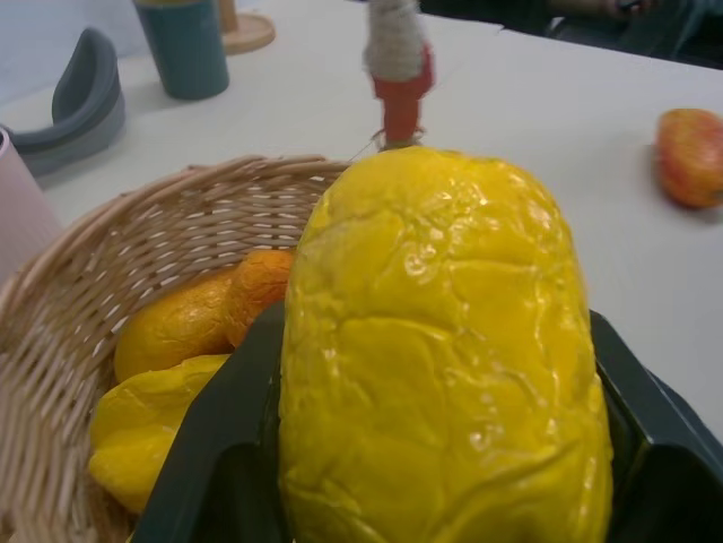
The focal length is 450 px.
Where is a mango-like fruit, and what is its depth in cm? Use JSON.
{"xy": [443, 413], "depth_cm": 5.5}
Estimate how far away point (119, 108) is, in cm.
43.4
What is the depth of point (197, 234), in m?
0.238
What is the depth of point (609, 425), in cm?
6.2
